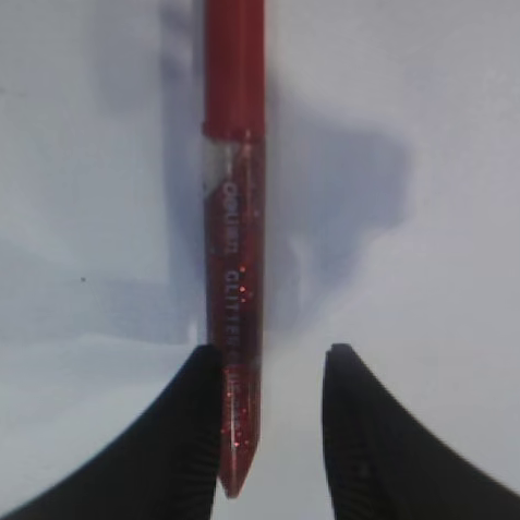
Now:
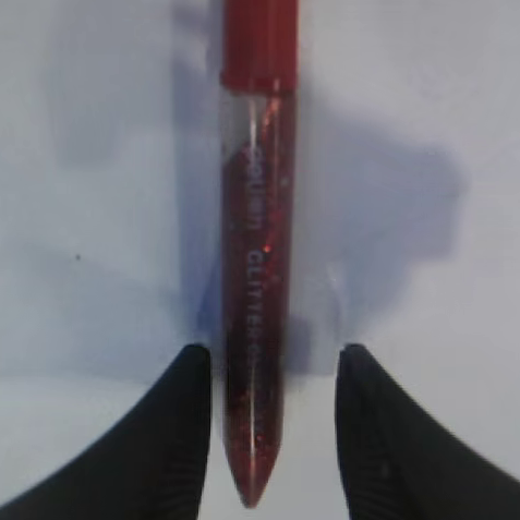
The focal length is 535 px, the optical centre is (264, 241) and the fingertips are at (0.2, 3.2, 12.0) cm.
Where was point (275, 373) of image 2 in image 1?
[252, 373]
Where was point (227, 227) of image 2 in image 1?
[209, 251]
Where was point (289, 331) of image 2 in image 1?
[263, 333]
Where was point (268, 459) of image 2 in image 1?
[248, 452]
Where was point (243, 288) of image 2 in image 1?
[223, 302]
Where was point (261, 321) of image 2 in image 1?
[238, 330]
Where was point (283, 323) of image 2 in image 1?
[258, 330]
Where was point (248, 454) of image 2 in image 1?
[229, 449]
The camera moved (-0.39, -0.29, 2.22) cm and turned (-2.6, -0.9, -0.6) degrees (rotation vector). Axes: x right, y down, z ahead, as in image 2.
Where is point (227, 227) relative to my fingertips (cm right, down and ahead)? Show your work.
In image 1: (209, 251)
Lens distortion: too large to triangulate
Depth by eye ≈ 10.2 cm
Right of the camera = (x - centre x) * depth / focal length = (227 - 264) * 10.2 / 535 = -0.7 cm
Down from the camera = (y - centre y) * depth / focal length = (227 - 241) * 10.2 / 535 = -0.3 cm
Offset = (right, down, depth) - fingertips = (-0.7, -0.3, 10.2) - (0.2, 3.2, 12.0) = (-0.9, -3.5, -1.8) cm
Is that point where the fingertips would close? no
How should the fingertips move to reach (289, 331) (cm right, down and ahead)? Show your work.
In image 1: (263, 333)
Lens distortion: small
Corrected for the turn = (263, 333) rotated by (2.6, 0.9, 0.6) degrees = (271, 308)
Parallax in y = 308 - 331 = -23 px
Pixels from centre = 308 - 241 = 67 px
Depth = (focal length * move down - pixels from centre * move ahead) / parallax = (535 * (-0.29) - 67 * 2.22) / (-23) = (-155.15 - 148.74) / (-23) = -303.89 / (-23) = 13.2 cm
Right of the camera = (x - centre x) * depth / focal length = (289 - 264) * 13.2 / 535 = 0.6 cm
Down from the camera = (y - centre y) * depth / focal length = (331 - 241) * 13.2 / 535 = 2.2 cm
Offset = (right, down, depth) - fingertips = (0.6, 2.2, 13.2) - (0.2, 3.2, 12.0) = (0.4, -1.0, 1.2) cm
Is that point where the fingertips would close? maybe
